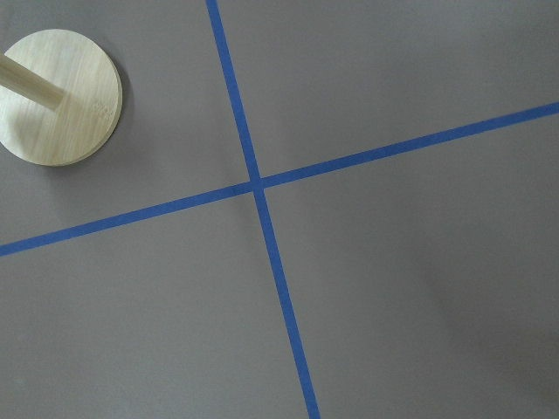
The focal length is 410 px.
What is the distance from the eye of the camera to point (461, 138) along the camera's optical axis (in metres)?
0.372

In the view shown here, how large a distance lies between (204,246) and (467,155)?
0.256 meters

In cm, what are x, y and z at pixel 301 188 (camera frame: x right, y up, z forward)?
(2.0, 2.2, 37.7)

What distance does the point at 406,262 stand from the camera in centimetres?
37.1

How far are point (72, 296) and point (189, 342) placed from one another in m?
0.119

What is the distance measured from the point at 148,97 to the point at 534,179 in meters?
0.365

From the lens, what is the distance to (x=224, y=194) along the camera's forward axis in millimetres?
379

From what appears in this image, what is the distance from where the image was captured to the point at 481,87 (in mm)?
373

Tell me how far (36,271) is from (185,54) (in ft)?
0.818

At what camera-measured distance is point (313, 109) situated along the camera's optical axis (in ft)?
1.242

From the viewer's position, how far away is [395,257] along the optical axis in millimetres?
372

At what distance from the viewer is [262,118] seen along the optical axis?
1.247ft

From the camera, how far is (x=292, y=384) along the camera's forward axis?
372 millimetres

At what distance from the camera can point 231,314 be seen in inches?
14.80

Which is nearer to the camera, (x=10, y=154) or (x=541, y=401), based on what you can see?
(x=541, y=401)

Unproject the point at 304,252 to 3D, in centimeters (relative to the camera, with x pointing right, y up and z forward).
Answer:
(2.3, -3.8, 37.5)

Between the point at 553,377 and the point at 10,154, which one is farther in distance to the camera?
the point at 10,154

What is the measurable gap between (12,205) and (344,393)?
0.358 metres

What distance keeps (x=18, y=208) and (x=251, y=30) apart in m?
0.278

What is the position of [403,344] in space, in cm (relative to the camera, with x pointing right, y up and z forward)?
(11.3, -12.0, 36.9)
